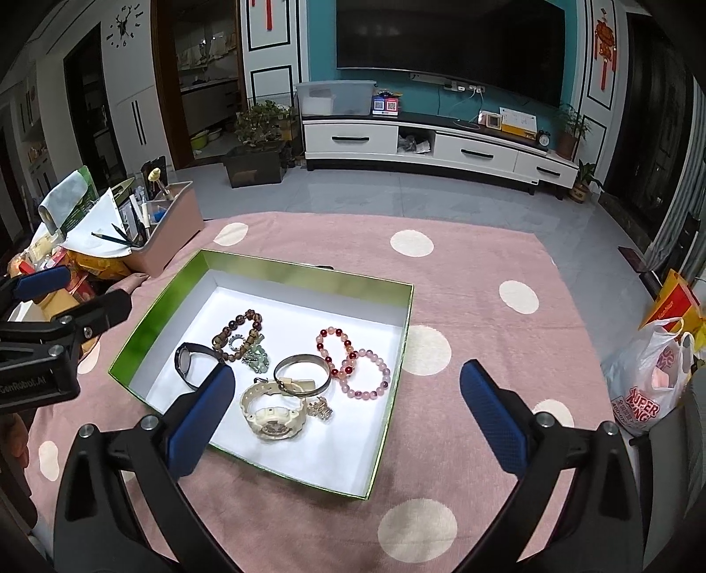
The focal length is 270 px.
Which one is more distant from the lens: the pink bench near (485, 273) or the point at (577, 280)? Reply in plain English.
Answer:
Of the two, the pink bench near (485, 273) and the point at (577, 280), the farther is the point at (577, 280).
Please determine how far apart the point at (351, 320) and the pink bench near (485, 273) are. [centimeters] Round it. Reply in plain English.
Answer:
distance from the point at (351, 320) to the pink bench near (485, 273) is roughly 23 cm
Pick the farther one: the cream watch near (273, 414) or the point at (512, 173). Reply in plain English.
Answer:
Looking at the cream watch near (273, 414) and the point at (512, 173), the one further back is the point at (512, 173).
Distance of the point at (351, 320) from the lens (centimeters)? Round it. Reply in plain English.
Answer:
The z-distance from the camera to the point at (351, 320) is 33 cm.
Which of the point at (314, 386) and the point at (505, 406) is the camera farther from? Reply in plain English.
Answer:
From the camera's viewpoint, the farther of the point at (314, 386) and the point at (505, 406) is the point at (314, 386).
From where the camera is, is the point at (492, 124) the more distant one compared to the point at (157, 371)? Yes or no?
Answer:
yes
Say how far the point at (505, 406) is from the cream watch near (273, 414). [centimeters] Round it. Reply in plain English.
Answer:
As the crow flies, the point at (505, 406) to the cream watch near (273, 414) is 19 cm.
how far between the point at (512, 173) and the point at (492, 124)
[centimeters] Round it. Reply in plain English.
Answer:
The distance from the point at (512, 173) to the point at (492, 124) is 39 cm.
